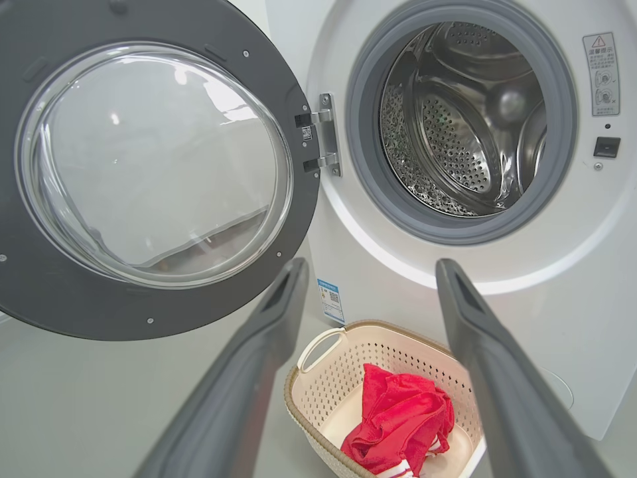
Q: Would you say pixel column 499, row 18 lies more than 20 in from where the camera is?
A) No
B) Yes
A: A
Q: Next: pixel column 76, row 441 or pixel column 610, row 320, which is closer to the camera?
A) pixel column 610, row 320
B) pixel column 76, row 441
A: A
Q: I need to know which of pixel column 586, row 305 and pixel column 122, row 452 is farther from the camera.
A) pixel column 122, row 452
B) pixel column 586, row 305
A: A
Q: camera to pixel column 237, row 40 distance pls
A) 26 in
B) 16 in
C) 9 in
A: B
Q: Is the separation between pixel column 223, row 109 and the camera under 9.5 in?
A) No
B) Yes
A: A
